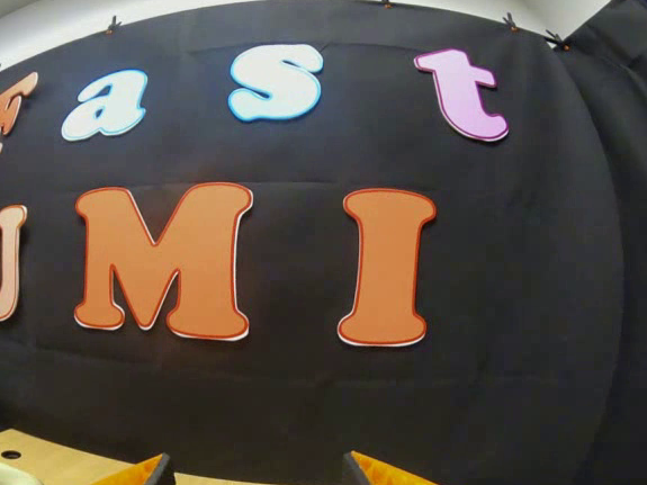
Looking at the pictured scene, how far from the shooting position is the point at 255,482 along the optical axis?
1.885 feet

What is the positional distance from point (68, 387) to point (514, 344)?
3.044ft

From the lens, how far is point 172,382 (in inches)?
22.58

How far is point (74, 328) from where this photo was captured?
1.880 ft

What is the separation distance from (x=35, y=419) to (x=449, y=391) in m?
0.937

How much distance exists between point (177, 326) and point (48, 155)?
1.827ft

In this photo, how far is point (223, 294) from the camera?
1.924ft

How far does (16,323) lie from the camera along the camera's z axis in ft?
1.856

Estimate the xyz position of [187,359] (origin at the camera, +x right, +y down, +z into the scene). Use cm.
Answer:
(-24.0, 23.4, 57.7)

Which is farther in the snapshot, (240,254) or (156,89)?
(156,89)

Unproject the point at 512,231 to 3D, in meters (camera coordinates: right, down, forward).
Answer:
(0.369, -0.040, 0.634)

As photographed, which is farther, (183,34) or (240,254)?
(183,34)

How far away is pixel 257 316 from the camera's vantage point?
0.589m

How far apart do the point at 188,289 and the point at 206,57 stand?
576mm

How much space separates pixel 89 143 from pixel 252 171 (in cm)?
38.6

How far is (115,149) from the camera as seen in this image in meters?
0.635

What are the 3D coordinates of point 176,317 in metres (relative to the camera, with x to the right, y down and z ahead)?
(-0.256, 0.146, 0.579)

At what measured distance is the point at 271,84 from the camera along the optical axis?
658mm

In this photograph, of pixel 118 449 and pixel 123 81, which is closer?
pixel 118 449

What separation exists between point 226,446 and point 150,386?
20.4 centimetres

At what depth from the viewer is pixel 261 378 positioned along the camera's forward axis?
0.581 meters
